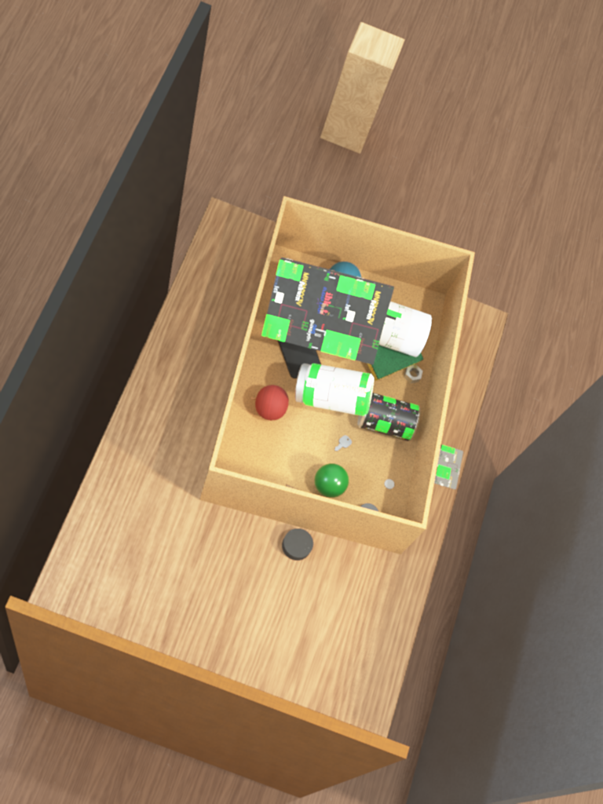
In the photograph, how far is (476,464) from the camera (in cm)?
315.0

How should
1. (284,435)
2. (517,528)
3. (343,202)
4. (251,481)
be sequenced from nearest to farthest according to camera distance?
(251,481)
(284,435)
(517,528)
(343,202)

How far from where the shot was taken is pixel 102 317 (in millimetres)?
2004

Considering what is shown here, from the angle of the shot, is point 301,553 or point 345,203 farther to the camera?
point 345,203

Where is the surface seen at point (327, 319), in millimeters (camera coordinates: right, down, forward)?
(49, -158, 2108)

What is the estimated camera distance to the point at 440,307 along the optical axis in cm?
235.3

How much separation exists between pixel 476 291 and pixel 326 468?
145.4 centimetres

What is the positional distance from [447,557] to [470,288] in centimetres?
86.3

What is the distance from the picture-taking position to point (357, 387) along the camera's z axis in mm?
2077

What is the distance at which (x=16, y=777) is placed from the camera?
2.605 m

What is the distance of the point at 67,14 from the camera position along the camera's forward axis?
3512 mm

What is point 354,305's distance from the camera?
209.6cm

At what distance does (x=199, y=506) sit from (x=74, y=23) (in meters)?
2.064

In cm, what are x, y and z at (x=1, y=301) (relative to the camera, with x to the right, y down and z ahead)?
(-83.9, -28.0, 307.9)

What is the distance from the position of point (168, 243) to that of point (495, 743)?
1.282m

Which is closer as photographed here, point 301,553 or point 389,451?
point 301,553

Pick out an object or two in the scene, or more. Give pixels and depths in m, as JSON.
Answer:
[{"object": "nut", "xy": [413, 378], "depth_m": 2.253}, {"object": "card", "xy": [448, 466], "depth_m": 2.211}]

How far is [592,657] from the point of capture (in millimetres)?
1912
